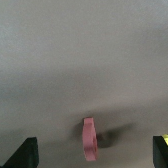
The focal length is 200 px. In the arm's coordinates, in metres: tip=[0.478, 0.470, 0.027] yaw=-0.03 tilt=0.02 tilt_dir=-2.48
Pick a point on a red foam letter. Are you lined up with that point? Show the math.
Red foam letter: at (90, 138)
Going straight down, the gripper lands at: (96, 131)
Offset right in the picture ≈ -0.005 m
Offset up in the picture ≈ -0.001 m
Picture right, in the arm's axes = (cos(yaw), sin(yaw)) = (cos(-0.03), sin(-0.03)) = (1.000, -0.030)
Picture up, in the arm's axes = (-sin(yaw), cos(yaw)) = (0.030, 1.000)
Move = offset right × picture right + offset up × picture up = -0.005 × (1.000, -0.030) + (-0.001) × (0.030, 1.000) = (-0.005, -0.001) m
Goal = tip + move = (0.478, 0.470) + (-0.005, -0.001) = (0.473, 0.469) m
Distance to move = √((-0.005)² + (-0.001)²) = 0.005 m
Lined up (within 0.02 m)? 0.005 < 0.02, so yes
